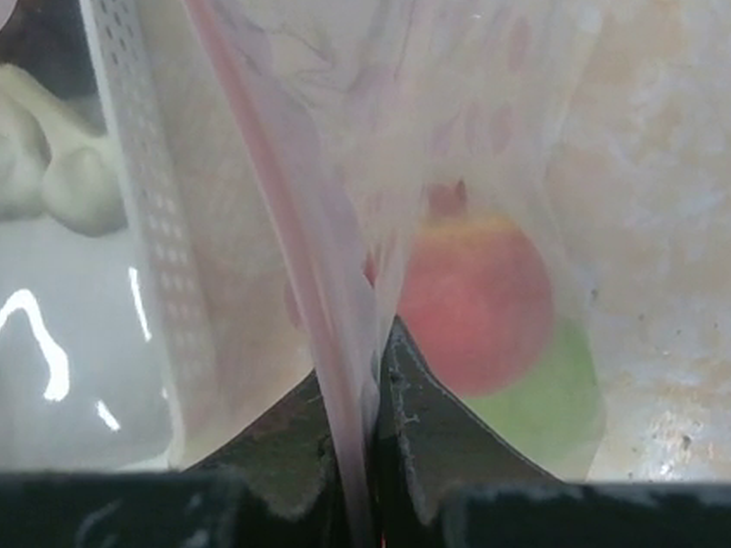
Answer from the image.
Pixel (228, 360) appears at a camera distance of 41.5 centimeters.
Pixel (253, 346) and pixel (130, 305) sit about 7.5 centimeters from each other.
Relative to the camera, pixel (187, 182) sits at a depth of 42.8 centimeters.
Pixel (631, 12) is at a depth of 38.9 centimeters.
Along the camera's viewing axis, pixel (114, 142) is 34.6 centimeters out.
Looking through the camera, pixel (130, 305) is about 42.5 centimeters away.
